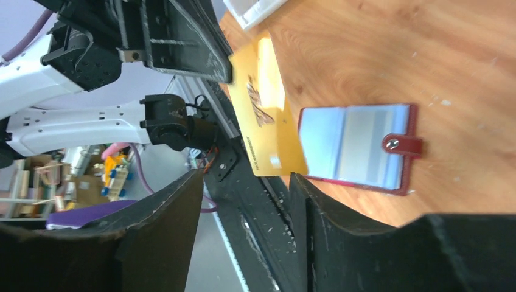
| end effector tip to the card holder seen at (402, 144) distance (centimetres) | 19.4 |
